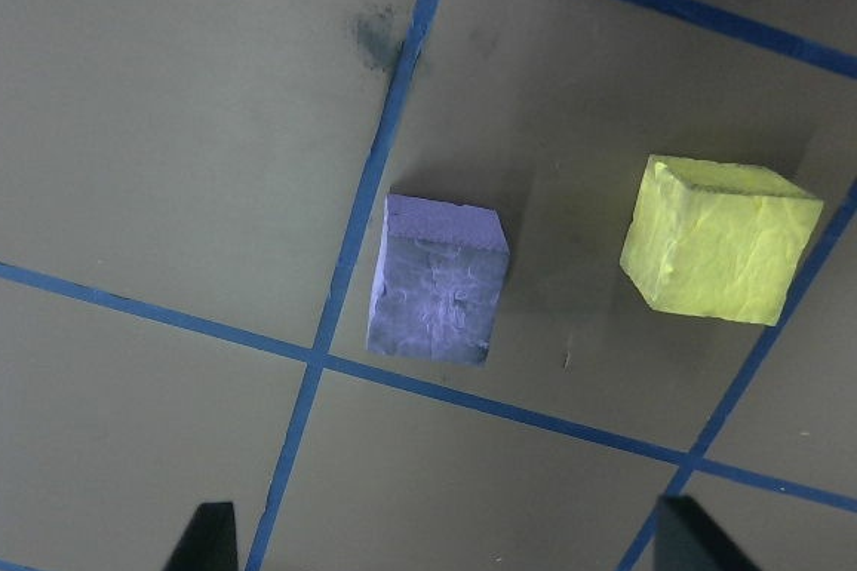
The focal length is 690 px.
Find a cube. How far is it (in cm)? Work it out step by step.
Position in the image: (719, 230)
Edge pixels: (633, 218), (796, 262)
Size in the image = sqrt((796 - 633)^2 + (262 - 218)^2) = 169 px
Physical size: about 7.6 cm
Distance from the camera = focal length * physical size / size in the image = 690 * 7.6 / 169 = 31.0 cm
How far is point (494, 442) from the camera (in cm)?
42.4
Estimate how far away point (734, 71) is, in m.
0.330
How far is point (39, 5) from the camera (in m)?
0.329
